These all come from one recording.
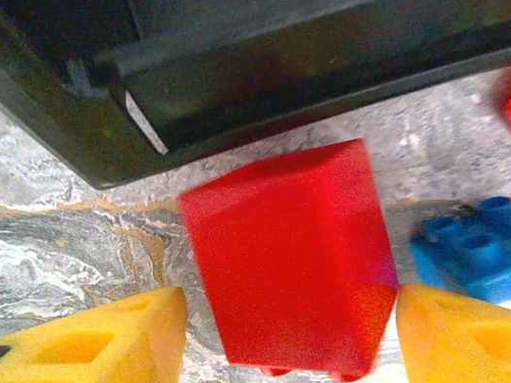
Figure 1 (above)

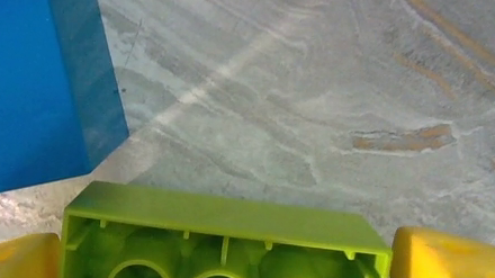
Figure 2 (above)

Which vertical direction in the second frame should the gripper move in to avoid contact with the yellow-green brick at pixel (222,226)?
Down
